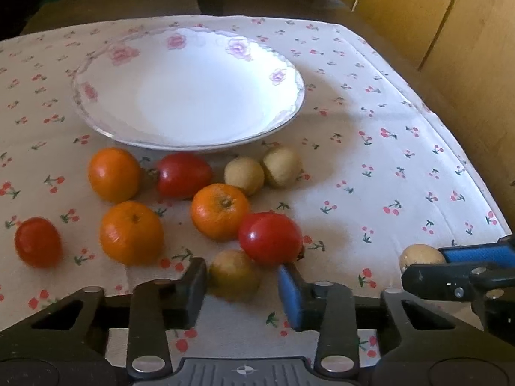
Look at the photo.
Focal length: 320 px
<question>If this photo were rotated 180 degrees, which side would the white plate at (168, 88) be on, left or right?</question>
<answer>right</answer>
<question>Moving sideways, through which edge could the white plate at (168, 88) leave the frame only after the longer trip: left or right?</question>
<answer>right</answer>
